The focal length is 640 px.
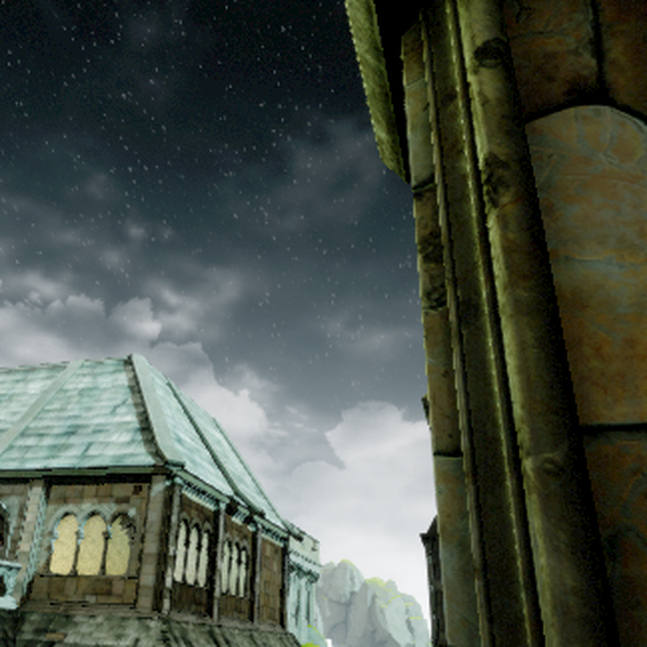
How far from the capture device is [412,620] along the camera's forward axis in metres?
81.1

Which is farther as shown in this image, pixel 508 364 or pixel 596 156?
pixel 596 156

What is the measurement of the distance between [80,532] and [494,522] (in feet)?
65.8

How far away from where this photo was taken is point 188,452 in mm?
22725

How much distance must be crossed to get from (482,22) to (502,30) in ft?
0.18

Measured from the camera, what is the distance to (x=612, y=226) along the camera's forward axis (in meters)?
1.48

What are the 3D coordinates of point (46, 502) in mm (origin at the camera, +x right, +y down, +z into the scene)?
(-8909, 5737, 19518)

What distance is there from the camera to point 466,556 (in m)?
1.35

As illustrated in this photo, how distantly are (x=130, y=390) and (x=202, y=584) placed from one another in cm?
751

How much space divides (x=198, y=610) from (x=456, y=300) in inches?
833

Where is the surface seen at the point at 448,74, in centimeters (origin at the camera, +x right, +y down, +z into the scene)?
(34, -71, 189)

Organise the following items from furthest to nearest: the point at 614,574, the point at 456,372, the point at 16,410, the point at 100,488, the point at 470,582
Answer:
the point at 16,410 > the point at 100,488 > the point at 456,372 > the point at 470,582 > the point at 614,574

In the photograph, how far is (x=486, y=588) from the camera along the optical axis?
1.28 meters

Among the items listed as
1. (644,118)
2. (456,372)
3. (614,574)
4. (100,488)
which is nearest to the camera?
(614,574)

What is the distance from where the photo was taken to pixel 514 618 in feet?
4.08

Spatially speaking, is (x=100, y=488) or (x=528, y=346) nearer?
(x=528, y=346)

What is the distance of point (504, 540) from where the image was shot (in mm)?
1309

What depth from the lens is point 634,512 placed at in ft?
4.01

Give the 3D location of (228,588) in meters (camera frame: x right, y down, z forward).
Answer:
(-3.54, 9.59, 22.81)

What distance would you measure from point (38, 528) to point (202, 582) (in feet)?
18.6

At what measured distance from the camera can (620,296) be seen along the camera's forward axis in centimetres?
141

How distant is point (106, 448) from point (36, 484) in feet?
8.04

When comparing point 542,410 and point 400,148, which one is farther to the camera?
point 400,148
